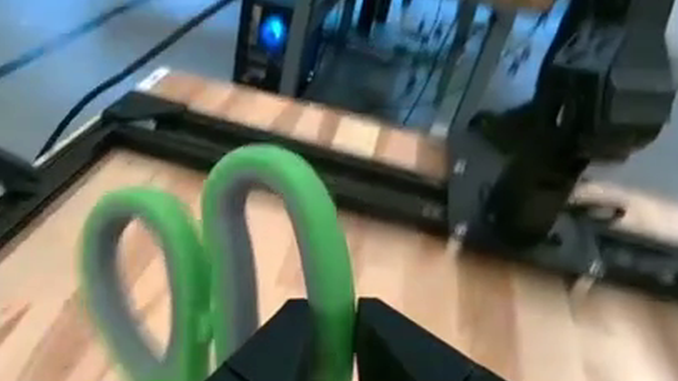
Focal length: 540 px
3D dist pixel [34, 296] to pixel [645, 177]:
2.99 m
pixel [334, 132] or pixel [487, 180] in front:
pixel [487, 180]
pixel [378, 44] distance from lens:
3.36 m
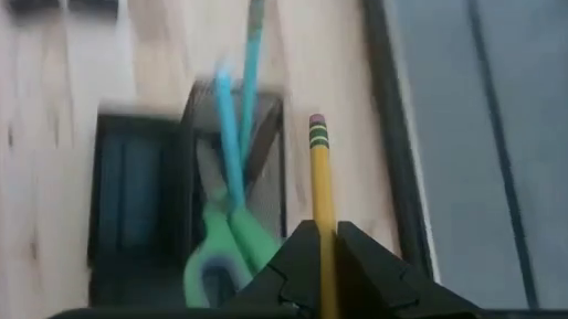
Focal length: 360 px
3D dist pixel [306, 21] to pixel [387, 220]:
0.21 m
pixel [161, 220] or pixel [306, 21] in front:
pixel [161, 220]
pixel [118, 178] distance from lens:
0.26 m
